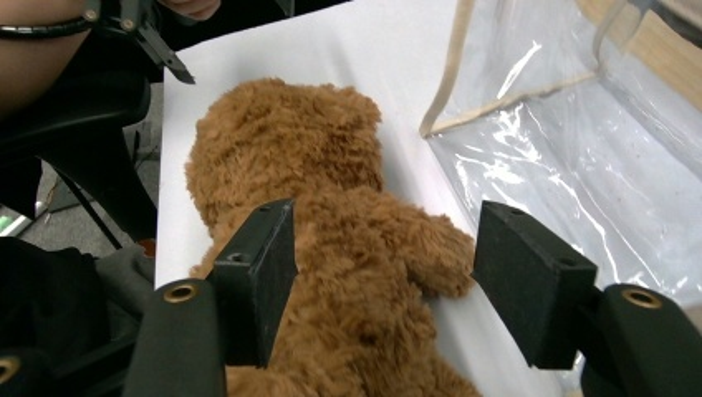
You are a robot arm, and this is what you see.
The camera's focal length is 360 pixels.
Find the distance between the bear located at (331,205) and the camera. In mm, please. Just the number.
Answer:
190
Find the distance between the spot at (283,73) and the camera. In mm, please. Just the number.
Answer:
434
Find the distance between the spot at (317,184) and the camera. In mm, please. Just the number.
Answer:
202
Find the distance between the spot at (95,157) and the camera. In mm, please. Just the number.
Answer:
444
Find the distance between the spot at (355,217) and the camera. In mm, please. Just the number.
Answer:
190
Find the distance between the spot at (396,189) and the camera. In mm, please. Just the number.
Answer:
322
